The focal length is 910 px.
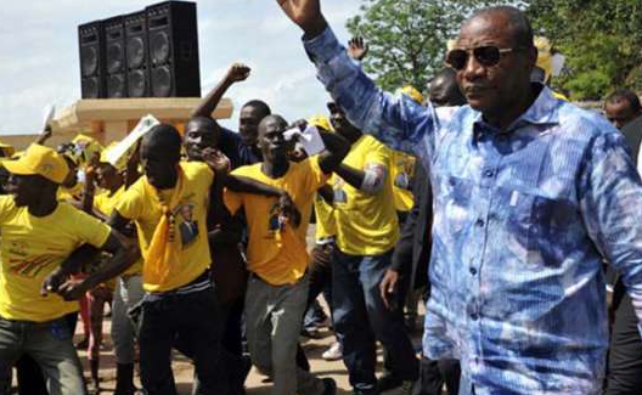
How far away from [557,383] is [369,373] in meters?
3.83

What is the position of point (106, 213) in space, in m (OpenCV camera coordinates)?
(-1.65, 0.12, 6.93)

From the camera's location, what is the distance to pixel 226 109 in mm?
13593

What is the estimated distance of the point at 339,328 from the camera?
6381mm

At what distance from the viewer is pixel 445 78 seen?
5.38 m

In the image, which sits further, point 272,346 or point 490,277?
point 272,346

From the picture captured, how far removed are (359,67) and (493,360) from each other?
1.01 metres

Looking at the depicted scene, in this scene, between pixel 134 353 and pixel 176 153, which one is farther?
pixel 134 353

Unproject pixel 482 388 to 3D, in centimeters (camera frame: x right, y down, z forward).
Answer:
(47, 56, 266)

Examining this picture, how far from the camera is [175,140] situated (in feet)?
17.0

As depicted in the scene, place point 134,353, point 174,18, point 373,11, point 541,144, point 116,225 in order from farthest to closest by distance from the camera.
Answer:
point 373,11, point 174,18, point 134,353, point 116,225, point 541,144

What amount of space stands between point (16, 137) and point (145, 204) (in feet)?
38.6

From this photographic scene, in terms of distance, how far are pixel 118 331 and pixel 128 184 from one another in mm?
1022

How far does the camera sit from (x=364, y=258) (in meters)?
6.41

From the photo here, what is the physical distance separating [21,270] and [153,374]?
0.97 meters

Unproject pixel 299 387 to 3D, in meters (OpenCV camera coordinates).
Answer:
(-0.13, 1.18, 5.66)

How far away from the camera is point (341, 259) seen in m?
6.51

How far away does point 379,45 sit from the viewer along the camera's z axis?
45.0 meters

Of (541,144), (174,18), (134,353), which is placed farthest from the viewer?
(174,18)

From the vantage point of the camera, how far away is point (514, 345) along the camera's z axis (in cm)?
258

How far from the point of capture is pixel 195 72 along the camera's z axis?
12.9 metres

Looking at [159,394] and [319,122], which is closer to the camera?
[159,394]

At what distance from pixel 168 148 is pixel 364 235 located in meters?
1.81
